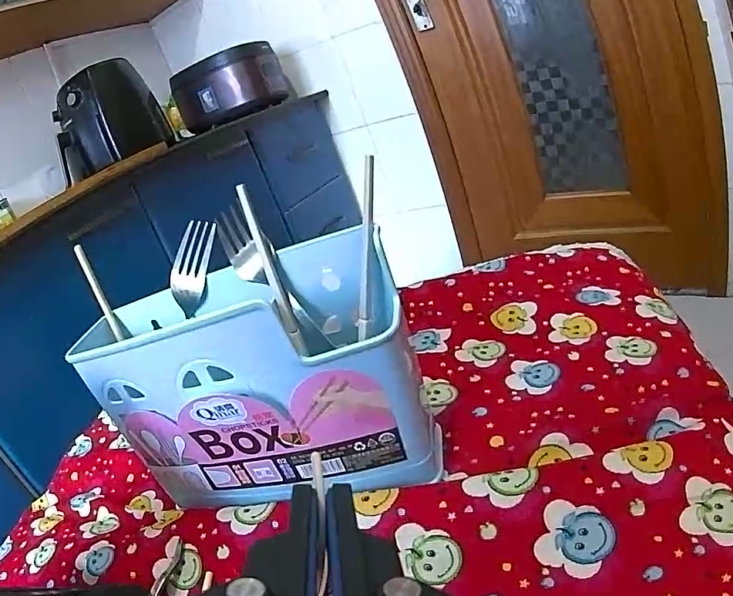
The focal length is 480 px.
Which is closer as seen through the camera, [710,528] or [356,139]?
[710,528]

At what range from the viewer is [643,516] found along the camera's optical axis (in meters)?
0.178

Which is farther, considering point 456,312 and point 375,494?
point 456,312

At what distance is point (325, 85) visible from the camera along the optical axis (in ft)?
4.478

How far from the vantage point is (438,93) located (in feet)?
4.128

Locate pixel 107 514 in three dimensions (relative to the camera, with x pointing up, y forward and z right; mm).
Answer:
(-168, 308, -207)

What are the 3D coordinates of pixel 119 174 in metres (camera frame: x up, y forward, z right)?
(0.233, 0.731, -0.422)

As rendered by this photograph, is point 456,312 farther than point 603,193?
No

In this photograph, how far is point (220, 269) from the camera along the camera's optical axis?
0.892 feet

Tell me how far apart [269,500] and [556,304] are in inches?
10.42

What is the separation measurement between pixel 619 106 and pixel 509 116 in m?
0.316

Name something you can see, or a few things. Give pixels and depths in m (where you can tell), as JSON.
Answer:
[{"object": "tablecloth", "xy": [623, 459], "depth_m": 0.206}, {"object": "utensil box", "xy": [269, 405], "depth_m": 0.223}, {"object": "slim white handle", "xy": [317, 471]}]

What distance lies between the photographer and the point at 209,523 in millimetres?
252

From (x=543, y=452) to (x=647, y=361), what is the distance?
104 mm

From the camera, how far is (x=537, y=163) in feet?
4.147

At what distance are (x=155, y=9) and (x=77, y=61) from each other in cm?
34.5

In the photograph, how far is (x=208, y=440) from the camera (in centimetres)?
24.2

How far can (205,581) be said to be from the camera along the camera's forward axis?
214 millimetres
